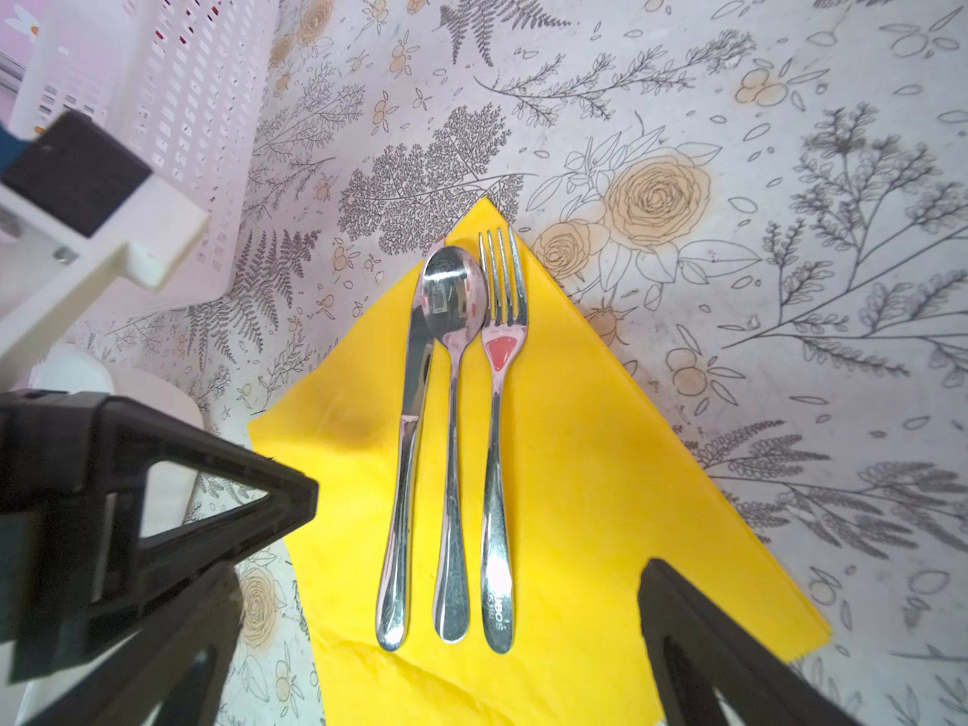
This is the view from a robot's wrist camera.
Q: Report the distance the napkin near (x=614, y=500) lies ahead of the fingertips along the gripper's heading.
A. 5.0 cm
B. 2.2 cm
C. 7.7 cm
D. 3.3 cm
A: A
Q: After going 8 cm forward, am I still short of the knife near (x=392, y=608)?
A. Yes
B. No
A: B
Q: What about the spoon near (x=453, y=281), within 30 cm of the jaw tips?
A. No
B. Yes
A: B
